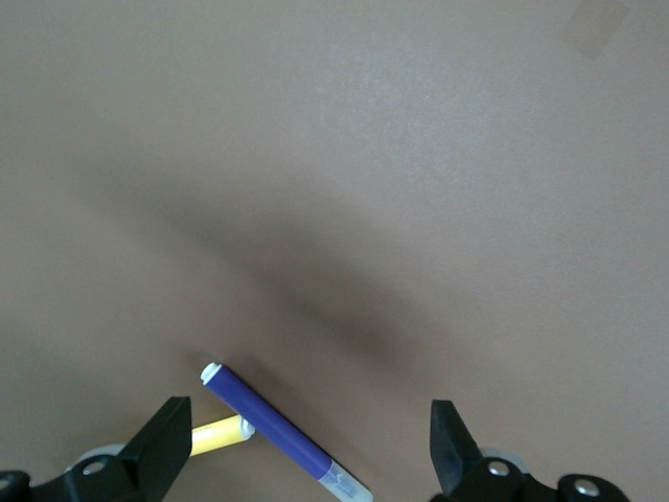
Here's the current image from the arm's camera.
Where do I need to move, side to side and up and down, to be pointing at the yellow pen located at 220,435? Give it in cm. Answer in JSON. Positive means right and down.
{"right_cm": -6.3, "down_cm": 5.6}
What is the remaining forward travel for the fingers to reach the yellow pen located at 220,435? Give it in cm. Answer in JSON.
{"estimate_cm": 8.0}
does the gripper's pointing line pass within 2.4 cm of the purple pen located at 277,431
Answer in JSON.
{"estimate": false}
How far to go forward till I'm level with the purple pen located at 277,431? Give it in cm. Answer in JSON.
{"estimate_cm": 7.7}
